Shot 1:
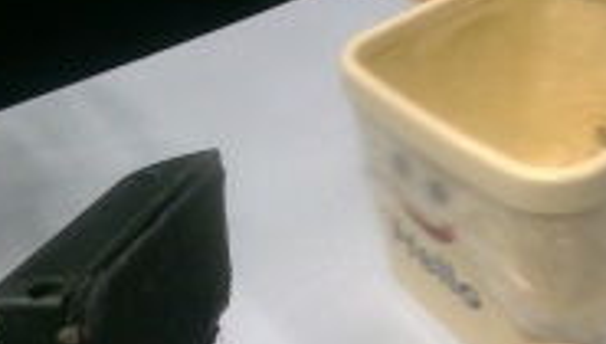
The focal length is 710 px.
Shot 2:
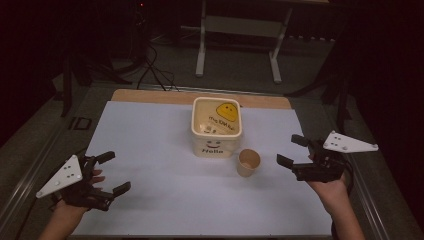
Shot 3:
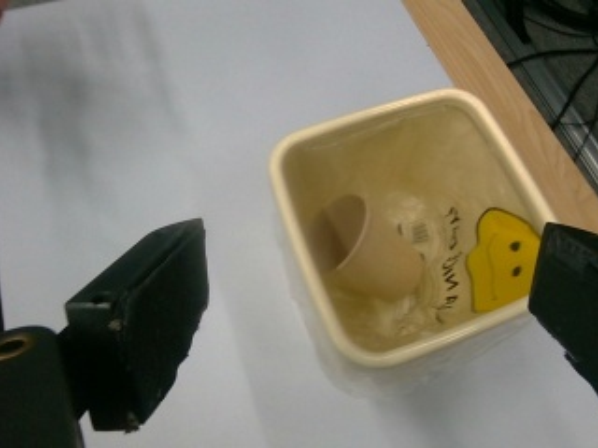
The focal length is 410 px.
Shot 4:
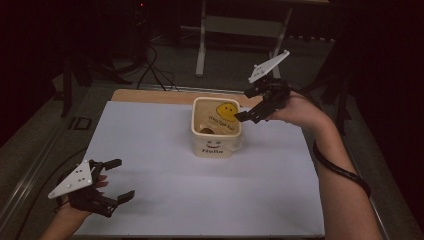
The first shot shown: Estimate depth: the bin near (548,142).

Approximately 43.7 centimeters

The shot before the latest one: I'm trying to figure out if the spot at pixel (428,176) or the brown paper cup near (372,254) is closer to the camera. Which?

The brown paper cup near (372,254)

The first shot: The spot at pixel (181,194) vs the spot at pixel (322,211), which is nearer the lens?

The spot at pixel (181,194)

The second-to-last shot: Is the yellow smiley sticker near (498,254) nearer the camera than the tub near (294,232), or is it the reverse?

The tub

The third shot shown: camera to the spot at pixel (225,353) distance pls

Approximately 35.6 centimeters

